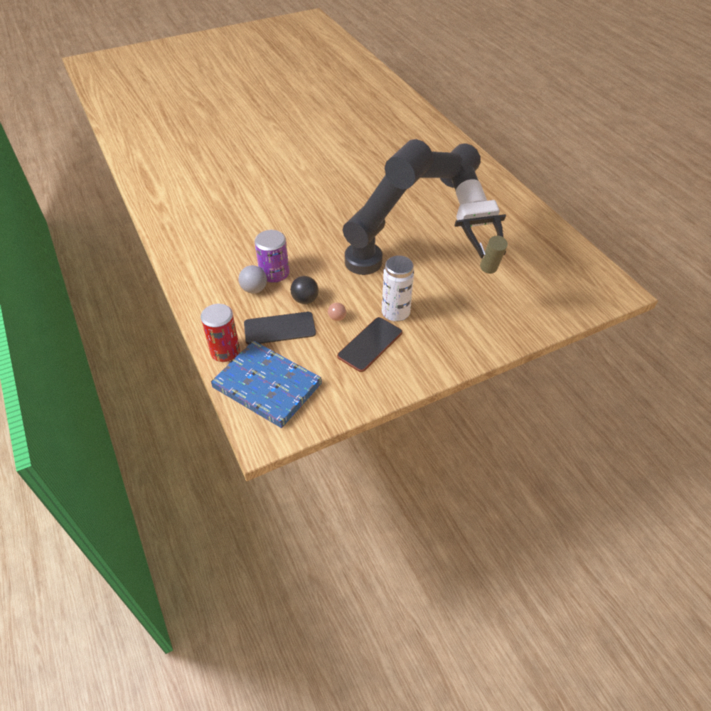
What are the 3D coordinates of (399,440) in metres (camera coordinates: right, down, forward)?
(0.141, 0.273, 2.000)

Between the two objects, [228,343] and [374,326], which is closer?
[228,343]

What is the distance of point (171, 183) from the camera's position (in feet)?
5.874

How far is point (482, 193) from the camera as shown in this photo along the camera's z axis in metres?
1.373

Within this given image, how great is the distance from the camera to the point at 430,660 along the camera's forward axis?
1577 mm

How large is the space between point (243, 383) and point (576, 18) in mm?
4033

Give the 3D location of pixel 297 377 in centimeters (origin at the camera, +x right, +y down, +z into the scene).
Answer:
(-12.1, 4.5, 130.3)

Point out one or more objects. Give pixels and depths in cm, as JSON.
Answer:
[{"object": "can", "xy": [272, 254], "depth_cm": 145.0}, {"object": "phone", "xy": [370, 344], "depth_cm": 138.3}]

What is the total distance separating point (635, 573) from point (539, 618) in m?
0.315

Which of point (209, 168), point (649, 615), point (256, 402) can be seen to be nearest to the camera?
point (256, 402)

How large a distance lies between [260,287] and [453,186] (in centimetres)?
50.5

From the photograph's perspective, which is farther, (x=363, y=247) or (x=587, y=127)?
(x=587, y=127)

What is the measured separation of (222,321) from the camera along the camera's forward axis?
1269mm

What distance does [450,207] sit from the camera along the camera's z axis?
1.720m

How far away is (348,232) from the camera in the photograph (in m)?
1.465

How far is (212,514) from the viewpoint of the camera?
6.009 feet

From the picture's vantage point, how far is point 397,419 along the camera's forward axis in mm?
2051

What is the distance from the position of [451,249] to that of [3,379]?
1.063 meters
